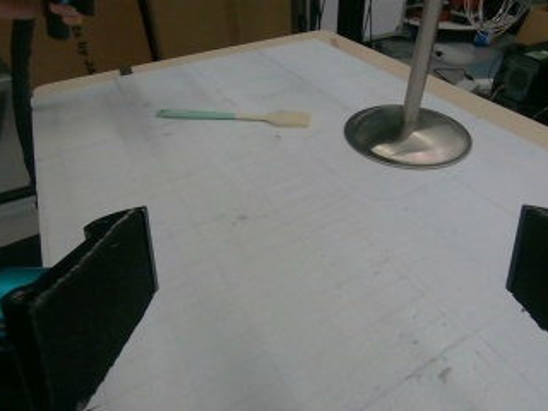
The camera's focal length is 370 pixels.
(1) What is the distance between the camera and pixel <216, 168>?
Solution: 400 mm
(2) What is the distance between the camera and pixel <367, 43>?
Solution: 2409 mm
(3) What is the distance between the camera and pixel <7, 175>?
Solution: 1522 mm
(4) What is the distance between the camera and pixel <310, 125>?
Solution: 462 mm
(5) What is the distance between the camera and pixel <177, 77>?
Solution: 598 mm
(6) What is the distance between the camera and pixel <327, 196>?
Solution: 354 mm
